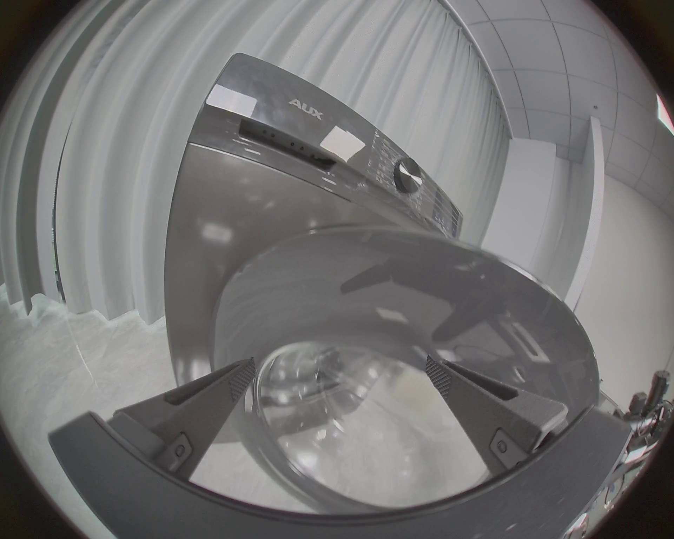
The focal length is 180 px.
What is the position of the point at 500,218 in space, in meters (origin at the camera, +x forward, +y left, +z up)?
(1.851, -2.185, 0.665)

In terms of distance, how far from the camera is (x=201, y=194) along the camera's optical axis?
161mm

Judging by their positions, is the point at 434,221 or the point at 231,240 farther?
the point at 434,221

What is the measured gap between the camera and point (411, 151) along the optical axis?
35.53 inches

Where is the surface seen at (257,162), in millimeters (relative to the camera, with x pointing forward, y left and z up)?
(174, 86, 117)

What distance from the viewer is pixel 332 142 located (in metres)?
0.20

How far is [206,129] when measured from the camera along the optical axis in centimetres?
13.4

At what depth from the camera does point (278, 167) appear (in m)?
0.19

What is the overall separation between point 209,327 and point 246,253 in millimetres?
122

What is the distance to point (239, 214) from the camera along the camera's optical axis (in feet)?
0.62

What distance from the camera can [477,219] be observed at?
1723 mm

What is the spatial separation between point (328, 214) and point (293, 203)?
0.05 meters

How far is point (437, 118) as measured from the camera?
90.2 centimetres

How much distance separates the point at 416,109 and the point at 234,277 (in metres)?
1.28

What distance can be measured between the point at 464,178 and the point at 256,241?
1.80m

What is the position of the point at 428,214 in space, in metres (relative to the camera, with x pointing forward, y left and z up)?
(0.332, -0.184, 0.108)

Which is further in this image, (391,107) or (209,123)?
(391,107)

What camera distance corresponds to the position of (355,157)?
0.22 metres

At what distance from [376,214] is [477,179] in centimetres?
196.3

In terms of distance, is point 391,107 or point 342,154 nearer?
point 342,154

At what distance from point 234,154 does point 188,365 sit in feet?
1.03

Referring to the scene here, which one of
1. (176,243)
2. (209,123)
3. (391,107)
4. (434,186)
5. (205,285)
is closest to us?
(209,123)

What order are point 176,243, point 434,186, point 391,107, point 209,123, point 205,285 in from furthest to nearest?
point 391,107 > point 434,186 > point 205,285 > point 176,243 > point 209,123
